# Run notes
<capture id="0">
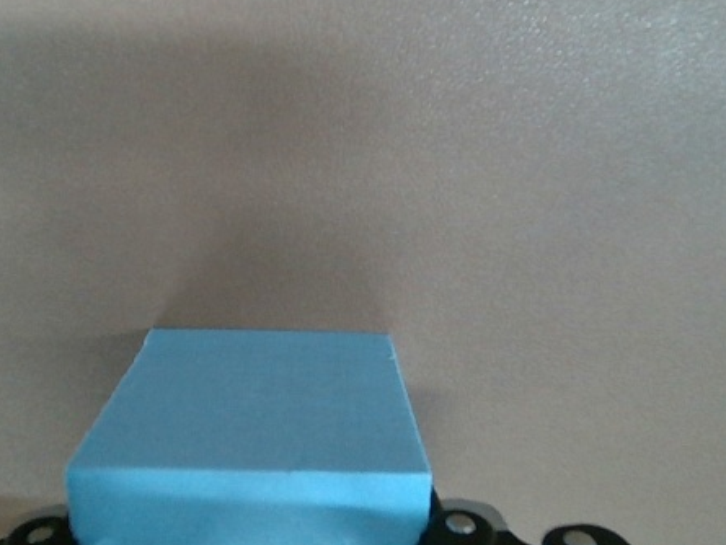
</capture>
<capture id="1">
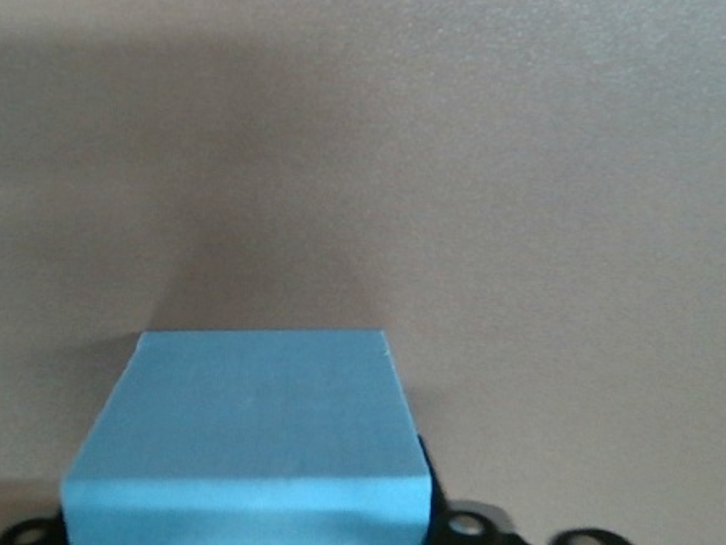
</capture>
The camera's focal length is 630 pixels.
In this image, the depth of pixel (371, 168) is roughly 14.6 centimeters.
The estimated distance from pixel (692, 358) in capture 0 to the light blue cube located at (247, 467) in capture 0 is 12.2 centimeters.
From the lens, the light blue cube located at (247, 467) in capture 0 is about 10.4 centimeters away.
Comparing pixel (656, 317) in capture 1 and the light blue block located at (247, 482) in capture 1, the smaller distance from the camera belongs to the light blue block located at (247, 482) in capture 1.
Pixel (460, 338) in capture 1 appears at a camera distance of 16.5 centimeters.
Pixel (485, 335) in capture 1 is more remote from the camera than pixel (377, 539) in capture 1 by 5.4 centimeters.
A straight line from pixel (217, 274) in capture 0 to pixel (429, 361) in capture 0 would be 5.8 centimeters long.
